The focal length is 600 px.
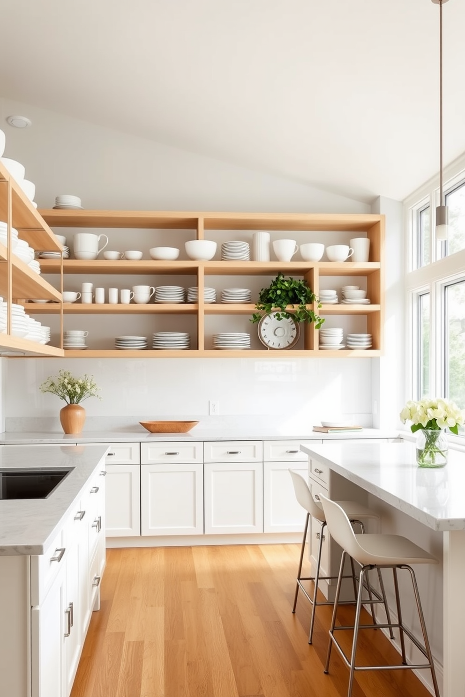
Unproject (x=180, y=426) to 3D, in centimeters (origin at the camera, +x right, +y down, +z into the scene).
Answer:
(-40, 60, 464)

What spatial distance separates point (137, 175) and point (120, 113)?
21.3 inches

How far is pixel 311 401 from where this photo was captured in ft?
16.9

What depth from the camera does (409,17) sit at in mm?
2746

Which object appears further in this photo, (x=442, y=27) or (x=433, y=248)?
(x=433, y=248)

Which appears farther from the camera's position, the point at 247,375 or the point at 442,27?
the point at 247,375

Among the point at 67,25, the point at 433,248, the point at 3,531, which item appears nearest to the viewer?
the point at 3,531

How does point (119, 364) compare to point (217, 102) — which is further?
point (119, 364)

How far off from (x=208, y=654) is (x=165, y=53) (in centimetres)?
334

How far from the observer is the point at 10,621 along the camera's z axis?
164 centimetres

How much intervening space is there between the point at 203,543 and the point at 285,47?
3.40 m

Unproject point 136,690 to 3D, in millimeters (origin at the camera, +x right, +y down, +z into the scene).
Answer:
(-396, 1407, 2465)

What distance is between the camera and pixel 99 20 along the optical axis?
342cm

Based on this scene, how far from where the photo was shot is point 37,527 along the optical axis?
1.80 meters

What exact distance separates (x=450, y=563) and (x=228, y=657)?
4.26 ft

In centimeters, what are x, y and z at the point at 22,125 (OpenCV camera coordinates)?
(-170, -181, 486)

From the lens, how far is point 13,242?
2.55m

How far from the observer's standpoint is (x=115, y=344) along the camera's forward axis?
4.83 metres

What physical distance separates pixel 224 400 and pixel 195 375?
32 centimetres

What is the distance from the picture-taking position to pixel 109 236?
4.99 m

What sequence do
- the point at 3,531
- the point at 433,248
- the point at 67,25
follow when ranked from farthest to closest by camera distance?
the point at 433,248
the point at 67,25
the point at 3,531

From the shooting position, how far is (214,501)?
444cm

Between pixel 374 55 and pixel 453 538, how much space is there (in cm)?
243
